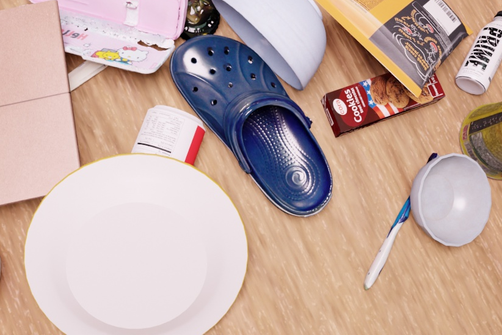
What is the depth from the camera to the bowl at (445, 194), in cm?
66.0
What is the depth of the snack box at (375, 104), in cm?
69.4
